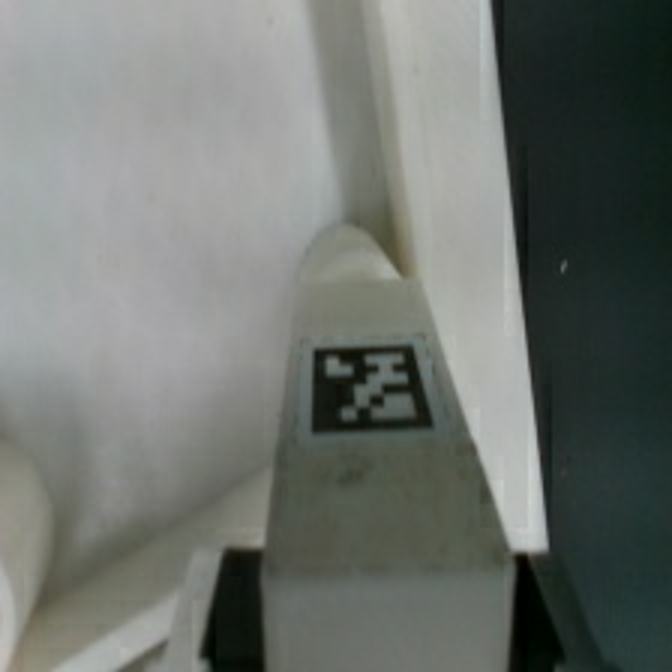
- quick check: the spot at pixel [475, 253] or the spot at pixel [583, 460] closer to cam?
- The spot at pixel [475, 253] sits closer.
- What depth would a depth sensor at the camera report for the spot at pixel [370, 88]?
- Roughly 142 mm from the viewpoint.
- Hey, which is nearer the camera, the spot at pixel [610, 418] or the spot at pixel [235, 349]?
- Should be the spot at pixel [235, 349].
- Find the distance between the spot at pixel [604, 208] and the camera.
- I'd estimate 161 mm.
- How far does the camera sit from the spot at pixel [394, 124]?
- It's roughly 120 mm from the lens.
- What's the as-the-crow-flies distance from the spot at pixel [370, 88] to the spot at pixel [604, 208]?
- They're about 84 mm apart.
- Based on this photo, what's the distance between the spot at pixel [475, 253] and the spot at pixel [394, 124]?
- The distance is about 29 mm.
